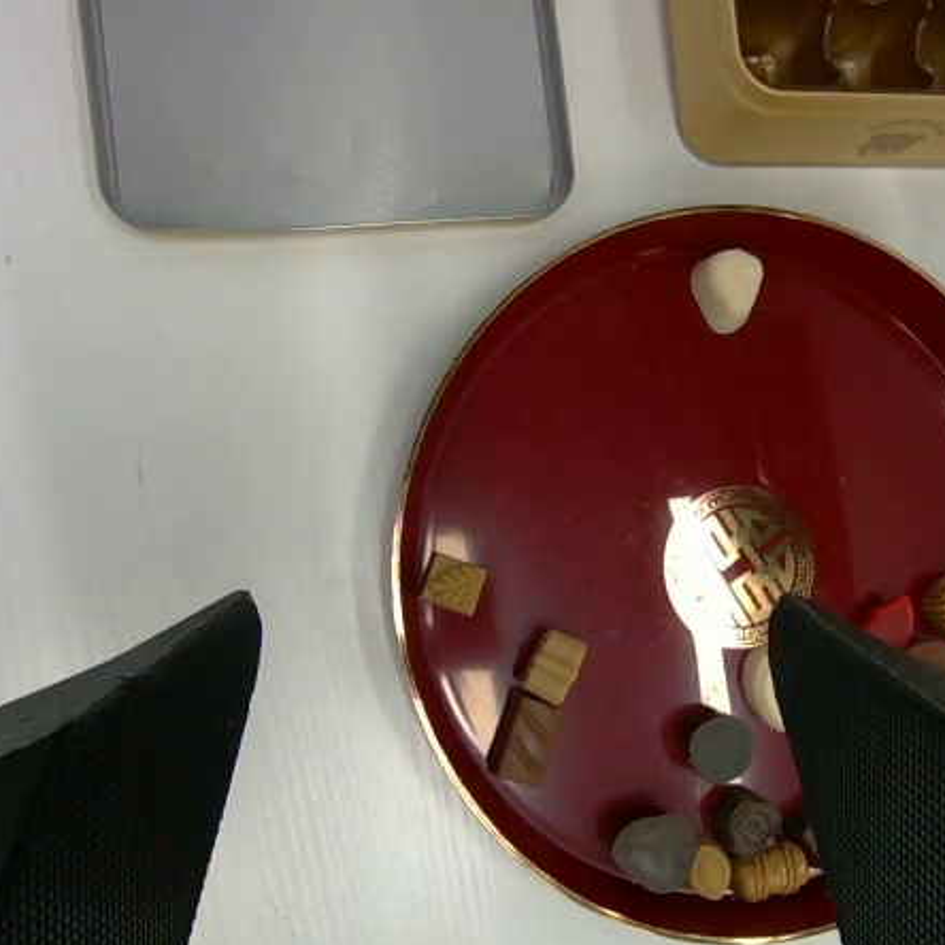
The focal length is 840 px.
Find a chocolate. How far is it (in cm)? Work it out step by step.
Location: (526, 733)
Endpoints: (511, 780), (538, 699)
Span in the image = √((538 - 511)² + (780 - 699)²) = 85 px
Real span ≈ 3.3 cm
Distance from the camera = focal length · real span / span in the image = 840 · 3.3 / 85 = 32.6 cm
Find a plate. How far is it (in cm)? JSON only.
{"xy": [607, 456], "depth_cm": 35.2}
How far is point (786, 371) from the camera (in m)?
0.372
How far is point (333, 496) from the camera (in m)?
0.331
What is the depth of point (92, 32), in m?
0.320
